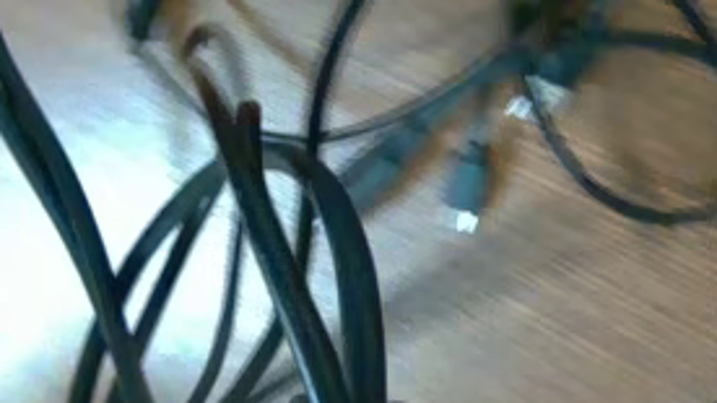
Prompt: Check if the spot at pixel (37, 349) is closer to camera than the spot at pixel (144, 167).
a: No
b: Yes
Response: a

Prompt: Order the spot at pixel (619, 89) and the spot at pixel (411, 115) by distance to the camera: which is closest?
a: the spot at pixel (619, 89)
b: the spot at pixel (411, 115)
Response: a

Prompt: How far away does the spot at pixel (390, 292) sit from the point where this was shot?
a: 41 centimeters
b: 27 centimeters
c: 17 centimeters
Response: b

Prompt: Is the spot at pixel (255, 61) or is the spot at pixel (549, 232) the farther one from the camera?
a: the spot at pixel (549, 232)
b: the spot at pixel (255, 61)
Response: b

